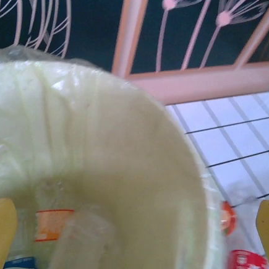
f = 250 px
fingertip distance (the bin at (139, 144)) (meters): 0.181
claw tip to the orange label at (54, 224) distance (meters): 0.300
